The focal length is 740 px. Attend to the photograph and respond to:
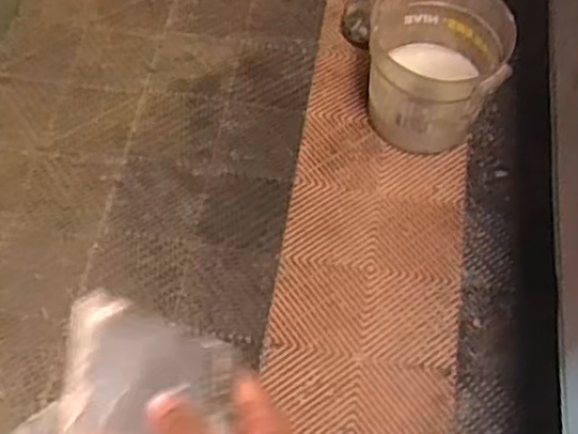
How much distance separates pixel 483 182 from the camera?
178.8 centimetres

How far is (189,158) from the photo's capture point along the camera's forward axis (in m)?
1.768

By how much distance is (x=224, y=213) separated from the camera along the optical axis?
1.705 metres

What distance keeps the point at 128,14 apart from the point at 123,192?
1.754 ft

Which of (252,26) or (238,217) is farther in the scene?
(252,26)

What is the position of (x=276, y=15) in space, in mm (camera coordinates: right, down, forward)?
(-34, -534, 1962)

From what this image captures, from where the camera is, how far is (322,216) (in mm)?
1700

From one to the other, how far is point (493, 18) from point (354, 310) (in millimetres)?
734

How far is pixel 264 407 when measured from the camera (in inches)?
16.65

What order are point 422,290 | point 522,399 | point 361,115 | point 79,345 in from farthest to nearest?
point 361,115, point 422,290, point 522,399, point 79,345

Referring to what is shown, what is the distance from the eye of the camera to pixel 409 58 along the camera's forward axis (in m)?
1.812

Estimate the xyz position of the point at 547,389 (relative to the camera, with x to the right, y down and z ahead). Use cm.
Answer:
(49.7, 33.1, 141.2)

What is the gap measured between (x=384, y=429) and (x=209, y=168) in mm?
712

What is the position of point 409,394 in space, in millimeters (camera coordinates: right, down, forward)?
(247, 364, 1509)

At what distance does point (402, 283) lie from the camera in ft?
5.346

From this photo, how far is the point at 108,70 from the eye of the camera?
1.879 m

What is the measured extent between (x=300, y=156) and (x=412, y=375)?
58.1cm

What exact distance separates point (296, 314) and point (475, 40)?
76.6 cm

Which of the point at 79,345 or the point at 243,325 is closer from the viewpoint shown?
the point at 79,345

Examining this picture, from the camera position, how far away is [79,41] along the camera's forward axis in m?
1.913

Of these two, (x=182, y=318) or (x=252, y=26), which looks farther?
(x=252, y=26)

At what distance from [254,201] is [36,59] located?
69.5 centimetres

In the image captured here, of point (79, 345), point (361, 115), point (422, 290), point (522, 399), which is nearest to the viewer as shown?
point (79, 345)
